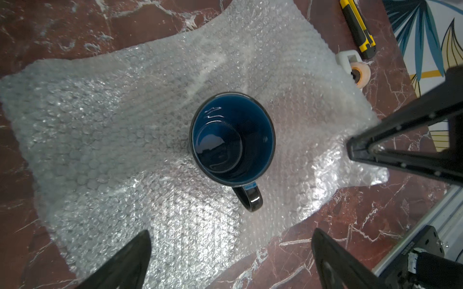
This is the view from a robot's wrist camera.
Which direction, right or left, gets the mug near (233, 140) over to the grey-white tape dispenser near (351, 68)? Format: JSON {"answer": "right"}
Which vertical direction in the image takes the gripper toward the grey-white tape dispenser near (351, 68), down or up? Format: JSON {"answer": "up"}
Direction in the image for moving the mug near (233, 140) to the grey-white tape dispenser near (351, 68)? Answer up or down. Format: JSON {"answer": "up"}
